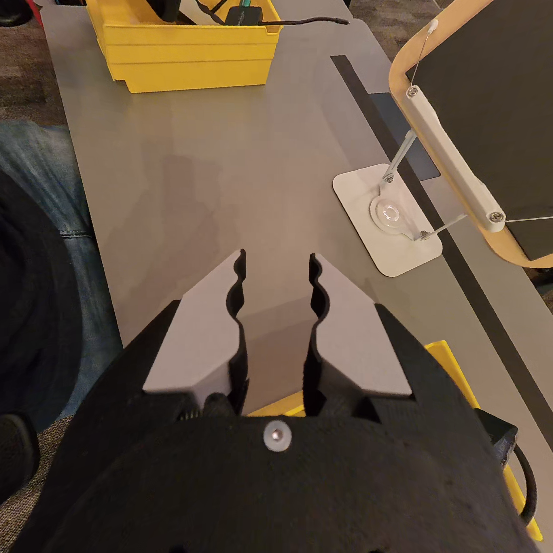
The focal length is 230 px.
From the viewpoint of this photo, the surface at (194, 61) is 15.8 inches away.
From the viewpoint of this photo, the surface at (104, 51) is 14.1 inches away.
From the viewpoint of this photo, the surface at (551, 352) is 17.8 inches away.
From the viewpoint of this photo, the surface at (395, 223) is 17.6 inches away.
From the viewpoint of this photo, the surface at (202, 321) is 3.3 inches away.
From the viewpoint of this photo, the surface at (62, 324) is 12.0 inches away.
